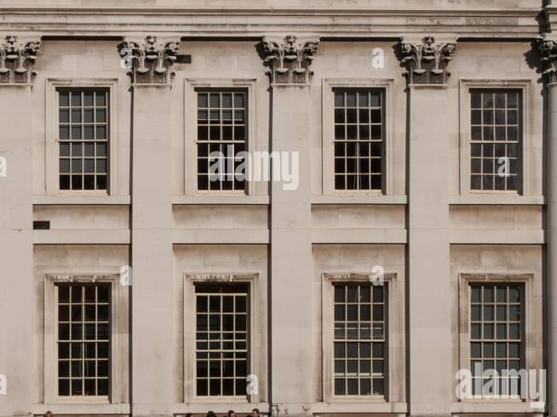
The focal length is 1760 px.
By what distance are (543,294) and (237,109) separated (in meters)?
8.82

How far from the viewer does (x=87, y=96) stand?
43.5 meters

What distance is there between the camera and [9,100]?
42.8 meters

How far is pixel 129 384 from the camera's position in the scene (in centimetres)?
4271

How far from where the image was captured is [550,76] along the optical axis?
1719 inches

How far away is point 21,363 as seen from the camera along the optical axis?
4233 cm

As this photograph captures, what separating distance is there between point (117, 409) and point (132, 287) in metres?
2.96

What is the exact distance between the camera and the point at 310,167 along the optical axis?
142 ft

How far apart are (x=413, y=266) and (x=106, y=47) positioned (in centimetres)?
928

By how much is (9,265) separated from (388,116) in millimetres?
9982

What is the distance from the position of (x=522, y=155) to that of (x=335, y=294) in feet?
19.1

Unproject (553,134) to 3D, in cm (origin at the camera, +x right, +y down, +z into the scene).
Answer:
(677, -183, 4360)

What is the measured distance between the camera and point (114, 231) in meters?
43.0

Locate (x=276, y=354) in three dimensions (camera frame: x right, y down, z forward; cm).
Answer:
(-5, 356, 4285)

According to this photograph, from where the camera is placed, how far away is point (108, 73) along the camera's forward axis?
43.3 meters

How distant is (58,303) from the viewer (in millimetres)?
42992

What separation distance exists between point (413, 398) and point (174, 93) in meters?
9.49

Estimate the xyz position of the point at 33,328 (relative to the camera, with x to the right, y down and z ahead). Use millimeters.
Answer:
(-5921, 2915, 42641)
